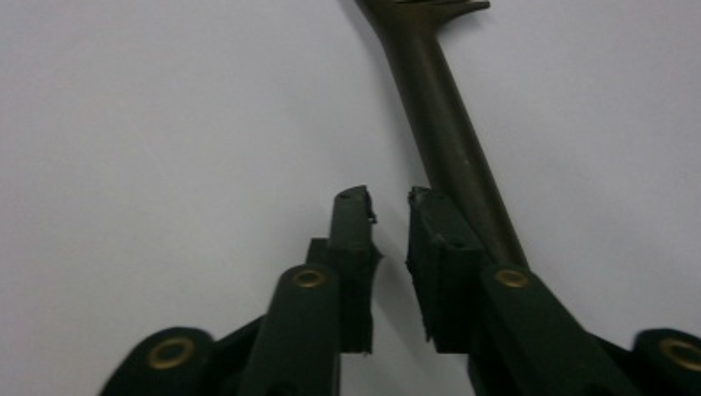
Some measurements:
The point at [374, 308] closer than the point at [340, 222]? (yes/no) no
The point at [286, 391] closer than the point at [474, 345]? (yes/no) yes
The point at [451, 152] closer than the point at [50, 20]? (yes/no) yes
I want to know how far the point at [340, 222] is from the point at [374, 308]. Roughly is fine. 4 cm
